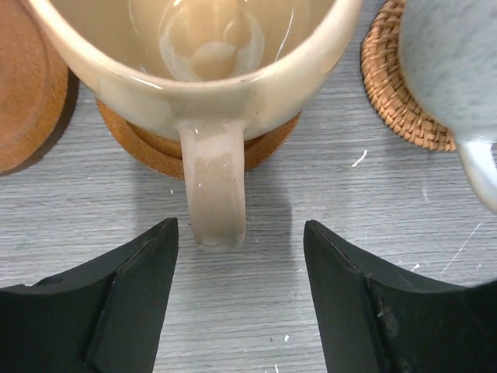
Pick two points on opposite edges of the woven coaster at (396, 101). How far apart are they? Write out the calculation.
Actual size ≈ 7.3 cm
Opposite edges: (375, 18), (421, 146)
Size in pixels = sqrt((421 - 375)^2 + (146 - 18)^2) = 136 px
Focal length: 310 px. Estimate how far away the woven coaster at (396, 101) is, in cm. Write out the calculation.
Depth = focal length * actual size / size in pixels = 310 * 7.3 / 136 = 16.6 cm
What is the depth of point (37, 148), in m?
0.154
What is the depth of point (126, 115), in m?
0.090
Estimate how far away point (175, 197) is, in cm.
16.9
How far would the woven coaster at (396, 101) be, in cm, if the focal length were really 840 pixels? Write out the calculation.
Depth = focal length * actual size / size in pixels = 840 * 7.3 / 136 = 45.1 cm
